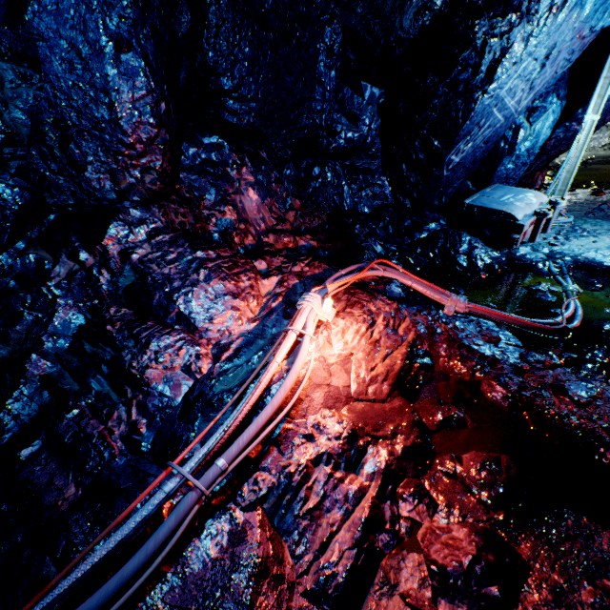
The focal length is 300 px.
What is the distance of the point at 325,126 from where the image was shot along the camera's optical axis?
4.18 m

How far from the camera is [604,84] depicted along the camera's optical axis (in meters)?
5.36

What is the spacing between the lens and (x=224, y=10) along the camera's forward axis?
9.52 feet

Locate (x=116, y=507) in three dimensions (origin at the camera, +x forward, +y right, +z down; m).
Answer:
(1.77, -1.10, 1.18)

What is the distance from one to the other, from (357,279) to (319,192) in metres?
1.52

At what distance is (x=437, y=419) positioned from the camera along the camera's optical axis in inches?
99.5

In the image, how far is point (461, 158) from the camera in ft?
19.0

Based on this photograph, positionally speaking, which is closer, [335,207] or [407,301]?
[407,301]

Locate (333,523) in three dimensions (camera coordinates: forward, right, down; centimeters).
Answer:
(187, 17, 134)

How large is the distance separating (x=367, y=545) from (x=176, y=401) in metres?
1.61

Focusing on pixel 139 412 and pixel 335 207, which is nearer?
pixel 139 412

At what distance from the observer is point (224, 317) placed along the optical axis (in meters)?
2.88

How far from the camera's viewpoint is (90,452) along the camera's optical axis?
6.66 ft

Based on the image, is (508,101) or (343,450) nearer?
(343,450)

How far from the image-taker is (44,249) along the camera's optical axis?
2.59 metres

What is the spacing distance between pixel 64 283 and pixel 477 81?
18.8 feet

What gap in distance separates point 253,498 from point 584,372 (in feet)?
10.6

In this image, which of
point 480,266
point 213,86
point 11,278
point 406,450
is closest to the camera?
point 406,450

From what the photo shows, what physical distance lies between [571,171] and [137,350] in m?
8.16

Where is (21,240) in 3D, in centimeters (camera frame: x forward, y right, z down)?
(257, -239, -54)

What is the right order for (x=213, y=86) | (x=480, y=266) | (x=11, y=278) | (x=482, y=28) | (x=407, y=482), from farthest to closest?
(x=480, y=266), (x=482, y=28), (x=213, y=86), (x=11, y=278), (x=407, y=482)

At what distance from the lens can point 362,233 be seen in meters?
4.64

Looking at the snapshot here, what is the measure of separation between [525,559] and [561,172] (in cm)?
722
